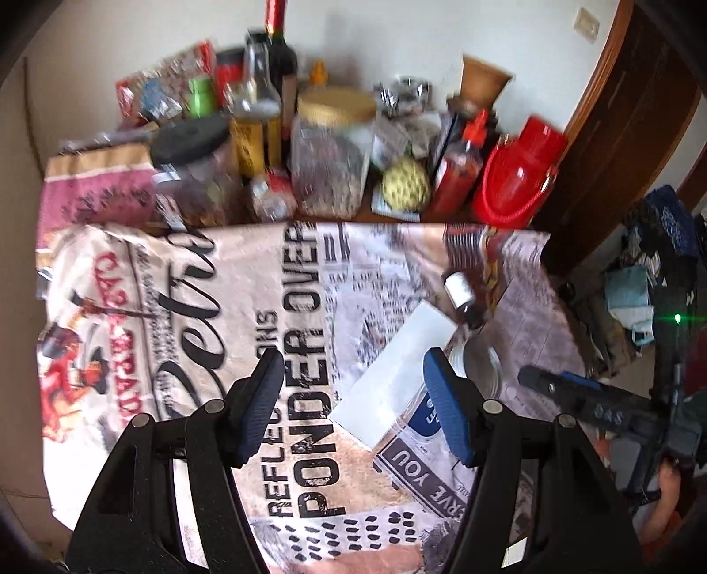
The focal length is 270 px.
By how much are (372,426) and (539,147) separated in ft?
1.214

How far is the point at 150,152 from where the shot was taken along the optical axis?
183mm

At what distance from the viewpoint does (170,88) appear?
329 millimetres

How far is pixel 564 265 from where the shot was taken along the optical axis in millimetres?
1349

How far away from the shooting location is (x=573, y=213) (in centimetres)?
119.3

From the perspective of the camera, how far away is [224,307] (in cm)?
26.4

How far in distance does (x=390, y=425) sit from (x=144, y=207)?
37.3 centimetres

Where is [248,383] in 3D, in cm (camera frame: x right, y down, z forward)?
(-3.8, 3.5, 8.7)

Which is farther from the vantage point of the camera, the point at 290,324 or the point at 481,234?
the point at 481,234

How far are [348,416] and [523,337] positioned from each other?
242 millimetres

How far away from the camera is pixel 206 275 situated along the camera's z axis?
0.907 ft

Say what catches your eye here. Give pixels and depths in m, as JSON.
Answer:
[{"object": "sauce bottle", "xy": [459, 176], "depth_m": 0.341}, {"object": "gold-lidded jar", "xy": [332, 154], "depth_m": 0.275}, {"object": "table", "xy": [361, 284], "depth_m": 0.306}, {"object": "red jug", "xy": [522, 176], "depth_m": 0.286}]

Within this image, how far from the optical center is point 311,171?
0.971 ft

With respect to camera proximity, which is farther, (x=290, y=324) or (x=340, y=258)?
(x=340, y=258)

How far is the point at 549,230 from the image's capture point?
1.417m

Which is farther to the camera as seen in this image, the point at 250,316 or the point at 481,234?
the point at 481,234

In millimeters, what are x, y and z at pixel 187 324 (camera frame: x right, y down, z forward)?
(-176, 42, 247)

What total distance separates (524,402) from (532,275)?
0.203 meters
